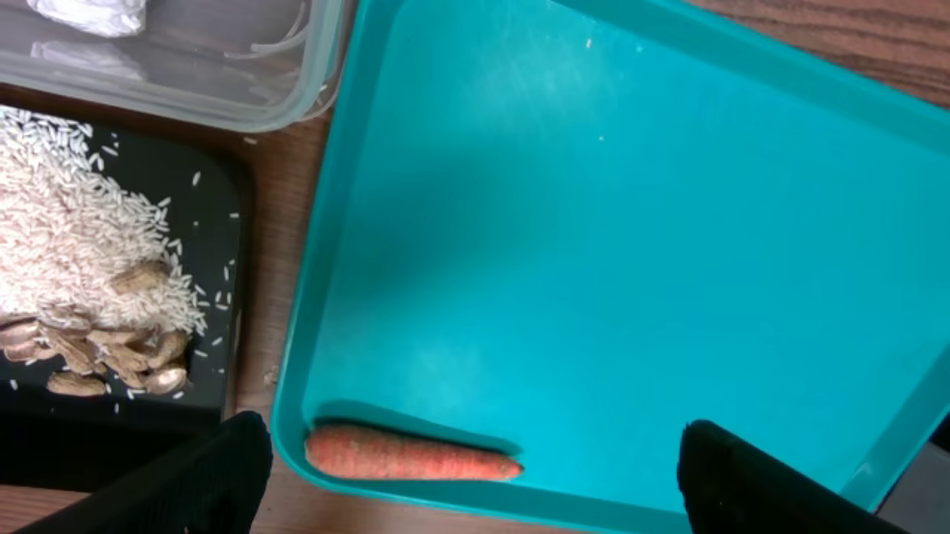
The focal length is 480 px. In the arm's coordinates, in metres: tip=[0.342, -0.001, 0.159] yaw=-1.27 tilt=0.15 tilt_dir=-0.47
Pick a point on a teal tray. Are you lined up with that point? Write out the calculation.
Teal tray: pixel (628, 242)
Where the gripper would land: (442, 225)
Gap right in the picture ≈ 0.101 m
Gap up in the picture ≈ -0.011 m
Picture right, in the arm's axes = (cos(yaw), sin(yaw)) = (cos(-1.27), sin(-1.27)) = (0.296, -0.955)
Picture up, in the arm's axes = (-sin(yaw), cos(yaw)) = (0.955, 0.296)
Move = gap right × picture right + gap up × picture up = 0.101 × (0.296, -0.955) + (-0.011) × (0.955, 0.296) = (0.019, -0.100) m
Target = tip + move = (0.342, -0.001) + (0.019, -0.100) = (0.361, -0.101) m
Distance to move = √(0.019² + (-0.100)²) = 0.102 m
Lined up (within 0.02 m)? 0.102 ≥ 0.02, so no
